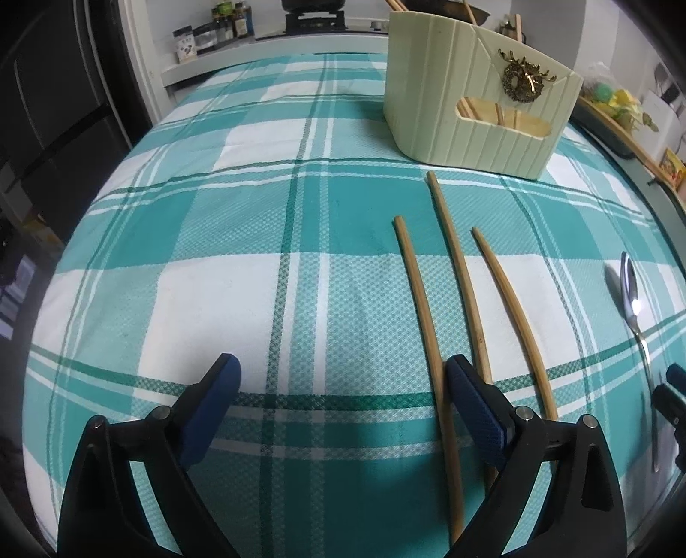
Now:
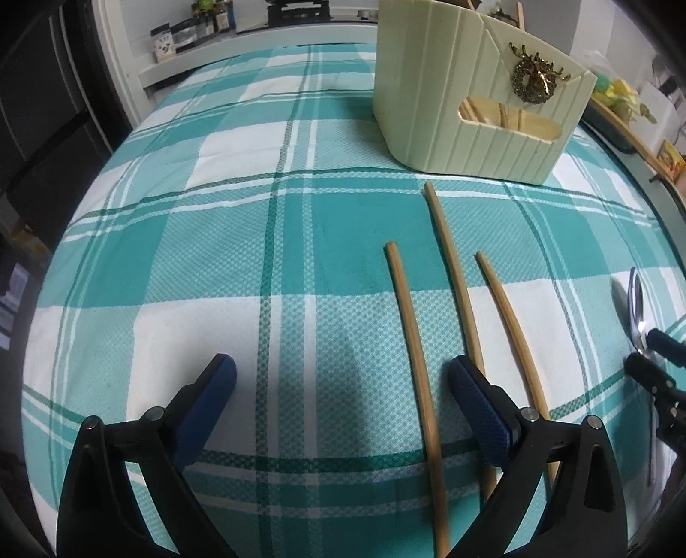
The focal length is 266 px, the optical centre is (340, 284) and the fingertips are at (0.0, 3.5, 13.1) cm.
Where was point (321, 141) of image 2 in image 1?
[337, 135]
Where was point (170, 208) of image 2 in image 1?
[198, 186]
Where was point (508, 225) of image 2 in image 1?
[502, 209]
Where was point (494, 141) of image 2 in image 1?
[489, 137]
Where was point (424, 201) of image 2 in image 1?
[426, 187]
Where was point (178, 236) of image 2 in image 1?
[205, 207]
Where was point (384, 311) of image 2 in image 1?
[389, 268]
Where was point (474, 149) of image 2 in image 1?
[471, 144]
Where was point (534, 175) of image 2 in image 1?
[528, 170]
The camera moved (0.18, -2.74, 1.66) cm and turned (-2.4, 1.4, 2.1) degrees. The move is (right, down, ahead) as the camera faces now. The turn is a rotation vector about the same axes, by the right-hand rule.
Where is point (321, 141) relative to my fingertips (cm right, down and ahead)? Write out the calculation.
Match in image 1: (337, 135)
Lens distortion: too large to triangulate
Estimated depth ≈ 18.9 cm
Right of the camera ≈ -1.5 cm
Down from the camera ≈ -11.4 cm
From the fingertips = (right, down, depth) − fingertips = (-1.5, -11.4, 18.9) − (0.0, 3.5, 13.1) = (-1.5, -14.9, 5.8) cm
If I closed now, would that point be between the fingertips? no
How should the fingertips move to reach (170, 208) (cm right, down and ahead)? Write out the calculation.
Match in image 1: (198, 186)
Lens distortion: too large to triangulate
Estimated depth ≈ 15.7 cm
Right of the camera ≈ -12.3 cm
Down from the camera ≈ -5.4 cm
From the fingertips = (right, down, depth) − fingertips = (-12.3, -5.4, 15.7) − (0.0, 3.5, 13.1) = (-12.3, -8.9, 2.6) cm
If I closed now, would that point be between the fingertips? no
